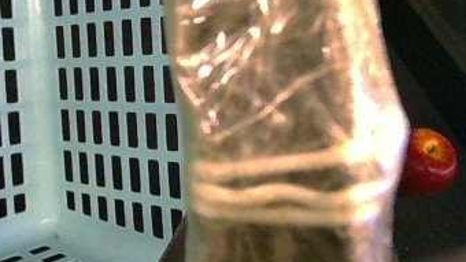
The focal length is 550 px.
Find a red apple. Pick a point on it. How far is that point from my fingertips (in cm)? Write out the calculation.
Where the fingertips would meet: pixel (244, 187), depth ≈ 10.2 cm
Red apple: pixel (431, 155), depth ≈ 65.5 cm
Forward = object depth − fingertip depth = 65.5 − 10.2 = 55.3 cm
Right of the fingertips ≈ 28.1 cm
Down from the fingertips ≈ 6.3 cm
Total distance = √(forward² + right² + down²) = √(55.3² + 28.1² + 6.3²) = 62.3 cm
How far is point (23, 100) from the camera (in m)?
0.332
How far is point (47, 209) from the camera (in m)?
0.340
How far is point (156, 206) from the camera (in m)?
0.294
